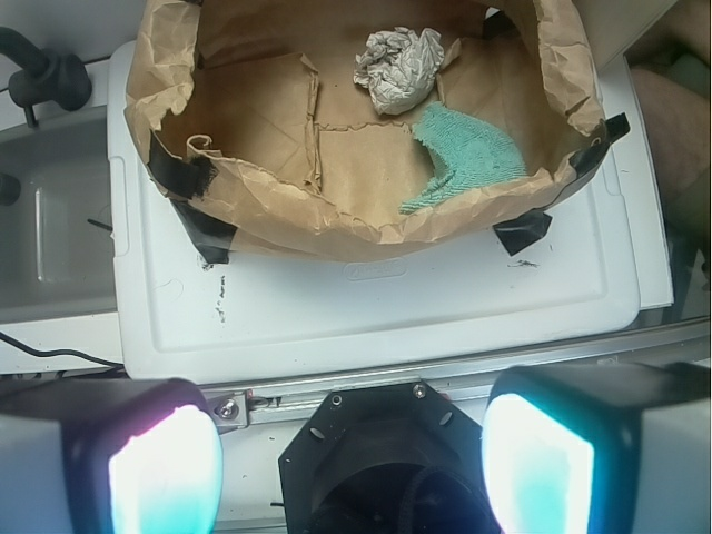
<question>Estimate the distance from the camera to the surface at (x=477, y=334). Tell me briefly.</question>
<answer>Around 0.282 metres.</answer>
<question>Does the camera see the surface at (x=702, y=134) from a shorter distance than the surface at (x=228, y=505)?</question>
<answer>Nope.</answer>
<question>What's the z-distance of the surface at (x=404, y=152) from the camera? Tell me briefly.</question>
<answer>That's 0.297 metres.</answer>
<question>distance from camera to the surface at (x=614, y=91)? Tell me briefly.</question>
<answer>Somewhere near 0.298 metres.</answer>
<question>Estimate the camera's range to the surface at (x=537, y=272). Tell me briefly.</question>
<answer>Looks like 0.287 metres.</answer>
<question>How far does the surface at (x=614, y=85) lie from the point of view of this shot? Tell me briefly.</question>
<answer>Close to 0.299 metres.</answer>
